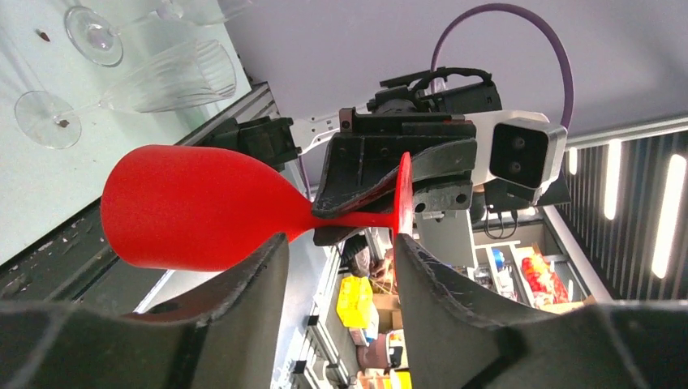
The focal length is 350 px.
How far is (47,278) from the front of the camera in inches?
12.82

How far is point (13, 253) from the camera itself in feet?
1.006

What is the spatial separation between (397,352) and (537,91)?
11.204 ft

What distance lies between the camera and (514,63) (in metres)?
0.739

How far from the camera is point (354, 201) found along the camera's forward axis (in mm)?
194

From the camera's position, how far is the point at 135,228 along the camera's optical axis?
188mm

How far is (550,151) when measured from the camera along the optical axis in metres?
0.225

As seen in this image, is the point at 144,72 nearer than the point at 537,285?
Yes

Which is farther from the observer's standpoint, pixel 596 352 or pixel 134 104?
pixel 134 104

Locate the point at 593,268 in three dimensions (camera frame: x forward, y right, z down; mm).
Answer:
(4147, 2966, 882)

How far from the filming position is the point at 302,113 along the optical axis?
2.856ft

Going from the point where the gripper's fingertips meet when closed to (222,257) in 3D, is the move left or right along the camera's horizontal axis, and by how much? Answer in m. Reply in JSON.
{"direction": "left", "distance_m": 0.065}

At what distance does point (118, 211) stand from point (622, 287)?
4.927 meters

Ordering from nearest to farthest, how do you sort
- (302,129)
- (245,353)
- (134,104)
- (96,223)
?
(245,353) < (134,104) < (96,223) < (302,129)

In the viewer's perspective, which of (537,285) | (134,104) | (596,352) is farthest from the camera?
(537,285)

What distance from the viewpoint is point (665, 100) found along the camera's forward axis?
735mm

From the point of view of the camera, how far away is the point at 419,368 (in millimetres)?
94

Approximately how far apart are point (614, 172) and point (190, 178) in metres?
4.420

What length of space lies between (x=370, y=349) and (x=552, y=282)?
230.7 cm

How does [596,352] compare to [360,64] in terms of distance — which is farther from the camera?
[360,64]

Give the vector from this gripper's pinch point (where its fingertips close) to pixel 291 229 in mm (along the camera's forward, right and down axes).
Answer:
(48, -28, 2)

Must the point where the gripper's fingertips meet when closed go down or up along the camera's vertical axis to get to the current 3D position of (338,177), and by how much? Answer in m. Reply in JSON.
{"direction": "up", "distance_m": 0.029}

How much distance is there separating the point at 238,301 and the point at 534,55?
2.738ft

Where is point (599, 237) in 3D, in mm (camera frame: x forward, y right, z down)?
(4103, 3011, 506)

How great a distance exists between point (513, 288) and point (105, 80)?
15.236ft

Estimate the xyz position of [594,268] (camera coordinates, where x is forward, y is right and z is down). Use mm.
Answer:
(4147, 2976, 882)

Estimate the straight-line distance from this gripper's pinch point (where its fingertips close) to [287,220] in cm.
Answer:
5.5
